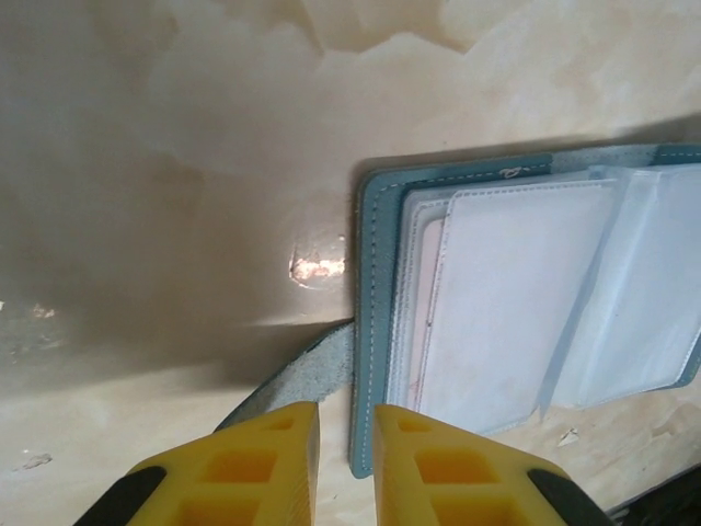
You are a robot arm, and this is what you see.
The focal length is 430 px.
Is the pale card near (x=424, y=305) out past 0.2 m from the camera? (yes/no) No.
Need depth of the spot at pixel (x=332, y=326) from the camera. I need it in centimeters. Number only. 11.6
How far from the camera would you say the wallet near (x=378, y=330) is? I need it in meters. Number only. 0.117
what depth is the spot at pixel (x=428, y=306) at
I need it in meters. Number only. 0.115
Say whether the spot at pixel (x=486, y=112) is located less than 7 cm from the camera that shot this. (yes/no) No.
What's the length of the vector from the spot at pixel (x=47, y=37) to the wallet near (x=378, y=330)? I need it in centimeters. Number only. 9.2
